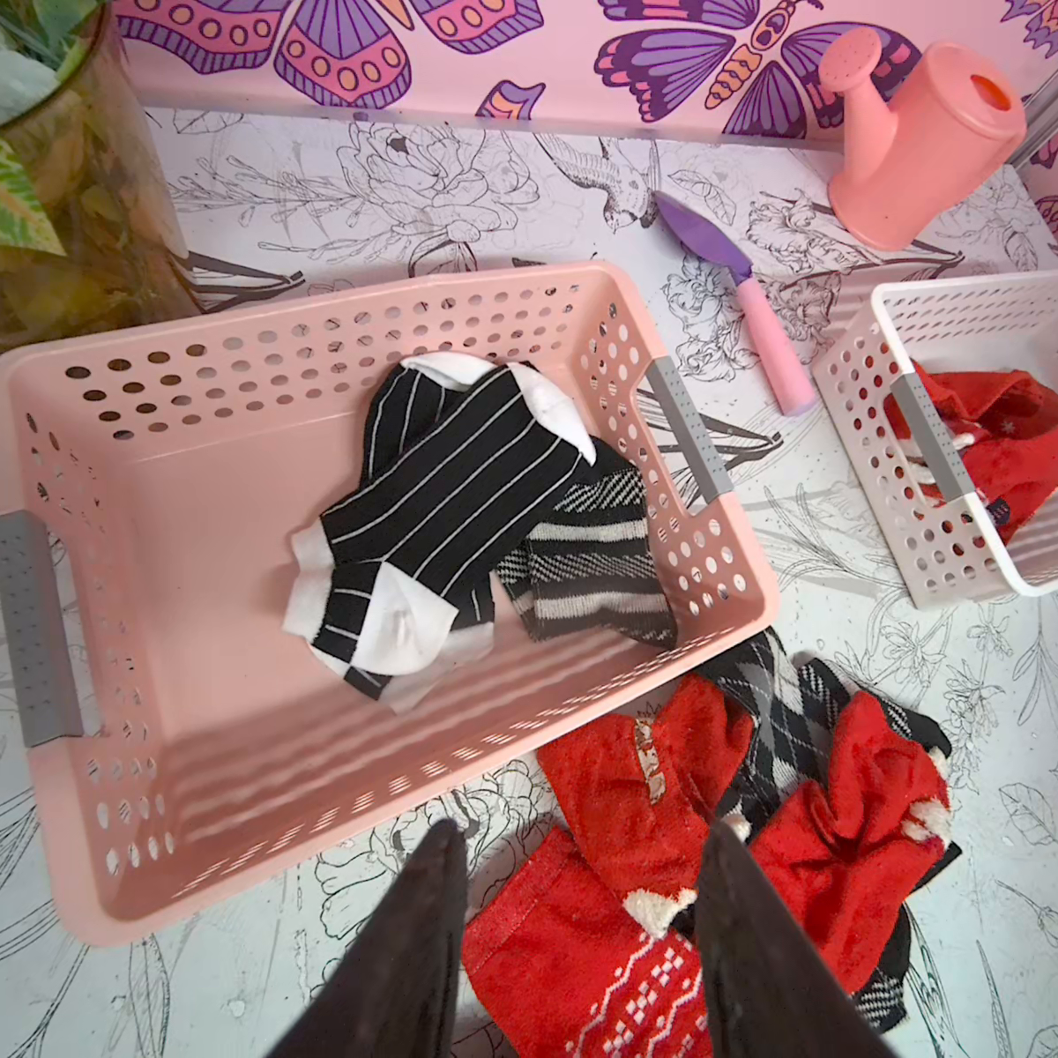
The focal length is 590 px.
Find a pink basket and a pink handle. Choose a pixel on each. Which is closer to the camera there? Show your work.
Pink basket: at (170, 443), depth ≈ 30.9 cm
Pink handle: at (787, 380), depth ≈ 43.5 cm
Comparison: 30.9 < 43.5
Answer: pink basket
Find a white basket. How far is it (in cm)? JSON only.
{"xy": [1052, 324], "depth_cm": 54.4}
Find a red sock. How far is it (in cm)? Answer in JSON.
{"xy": [846, 850], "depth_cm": 29.9}
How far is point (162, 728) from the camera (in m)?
0.271
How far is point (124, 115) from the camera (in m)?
0.226
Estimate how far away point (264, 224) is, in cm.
37.9
